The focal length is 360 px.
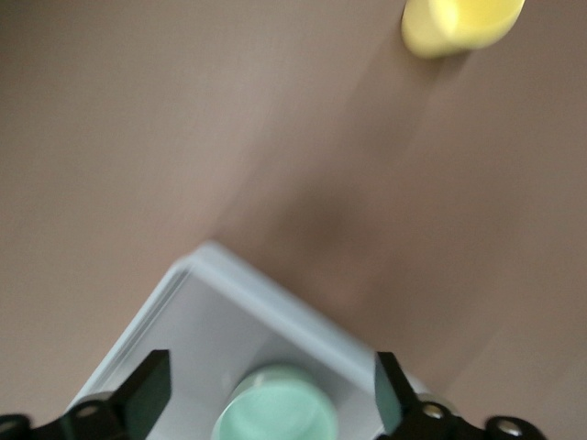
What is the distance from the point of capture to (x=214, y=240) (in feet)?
1.14

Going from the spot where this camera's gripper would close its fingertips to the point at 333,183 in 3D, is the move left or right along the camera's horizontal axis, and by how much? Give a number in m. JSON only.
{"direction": "right", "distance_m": 0.047}

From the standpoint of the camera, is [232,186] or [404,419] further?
[232,186]

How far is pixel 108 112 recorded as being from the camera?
316 millimetres

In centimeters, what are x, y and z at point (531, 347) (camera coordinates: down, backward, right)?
(14.5, -41.1, 27.5)

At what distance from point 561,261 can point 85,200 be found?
50.0 centimetres

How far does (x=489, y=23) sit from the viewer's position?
0.825 ft

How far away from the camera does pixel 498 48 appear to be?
34.0 cm

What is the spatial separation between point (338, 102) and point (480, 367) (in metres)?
0.34

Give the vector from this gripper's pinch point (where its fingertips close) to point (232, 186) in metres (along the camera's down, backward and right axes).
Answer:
(-0.098, -0.176, -0.051)

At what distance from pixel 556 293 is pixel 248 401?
0.36m

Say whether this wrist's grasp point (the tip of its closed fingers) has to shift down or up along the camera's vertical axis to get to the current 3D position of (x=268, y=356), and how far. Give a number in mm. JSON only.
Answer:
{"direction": "down", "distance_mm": 79}

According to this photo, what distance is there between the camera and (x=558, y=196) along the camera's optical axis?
14.82 inches

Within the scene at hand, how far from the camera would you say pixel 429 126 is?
1.145ft

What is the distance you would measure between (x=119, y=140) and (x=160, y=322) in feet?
0.59

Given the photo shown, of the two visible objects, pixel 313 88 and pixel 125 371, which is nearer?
pixel 313 88

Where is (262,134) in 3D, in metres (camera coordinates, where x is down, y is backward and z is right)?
(-0.084, -0.333, -0.032)

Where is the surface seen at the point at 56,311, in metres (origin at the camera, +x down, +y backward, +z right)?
(0.086, -0.348, -0.237)

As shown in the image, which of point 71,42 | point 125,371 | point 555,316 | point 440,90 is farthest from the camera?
point 555,316

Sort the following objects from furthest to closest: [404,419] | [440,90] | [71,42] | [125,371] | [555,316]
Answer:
[555,316], [125,371], [440,90], [71,42], [404,419]

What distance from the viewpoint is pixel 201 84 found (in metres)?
0.32

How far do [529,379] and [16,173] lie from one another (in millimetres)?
588

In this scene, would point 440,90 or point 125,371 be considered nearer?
point 440,90

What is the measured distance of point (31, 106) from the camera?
0.31 meters

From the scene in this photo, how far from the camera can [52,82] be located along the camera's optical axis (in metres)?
0.31

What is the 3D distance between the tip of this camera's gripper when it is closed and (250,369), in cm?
24.1

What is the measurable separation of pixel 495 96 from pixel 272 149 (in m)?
0.23
